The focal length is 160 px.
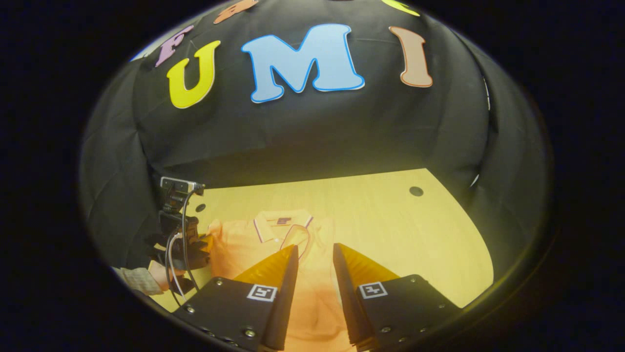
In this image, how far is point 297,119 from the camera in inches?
18.24

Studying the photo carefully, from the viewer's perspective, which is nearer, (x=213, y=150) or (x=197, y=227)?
(x=197, y=227)

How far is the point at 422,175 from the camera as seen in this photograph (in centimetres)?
54.2

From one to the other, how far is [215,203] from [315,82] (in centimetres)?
63.1

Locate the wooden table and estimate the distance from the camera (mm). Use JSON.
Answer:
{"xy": [390, 220], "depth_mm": 399}

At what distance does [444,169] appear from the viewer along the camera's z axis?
502mm

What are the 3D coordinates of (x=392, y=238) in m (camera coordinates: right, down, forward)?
(0.203, 0.172, 0.343)

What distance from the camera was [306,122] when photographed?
1.543 ft

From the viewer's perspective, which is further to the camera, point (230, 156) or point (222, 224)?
point (230, 156)

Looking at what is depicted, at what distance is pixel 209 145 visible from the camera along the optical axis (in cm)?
51.5

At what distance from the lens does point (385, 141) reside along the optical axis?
0.51 m

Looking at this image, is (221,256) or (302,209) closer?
(221,256)

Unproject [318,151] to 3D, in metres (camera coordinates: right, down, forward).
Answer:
(0.016, -0.114, 0.542)

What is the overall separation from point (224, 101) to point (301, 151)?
1.153ft

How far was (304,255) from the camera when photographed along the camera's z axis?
0.34 meters

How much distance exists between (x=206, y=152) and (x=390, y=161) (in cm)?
75.5

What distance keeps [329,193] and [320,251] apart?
0.25 m

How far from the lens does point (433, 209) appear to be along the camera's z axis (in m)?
0.39
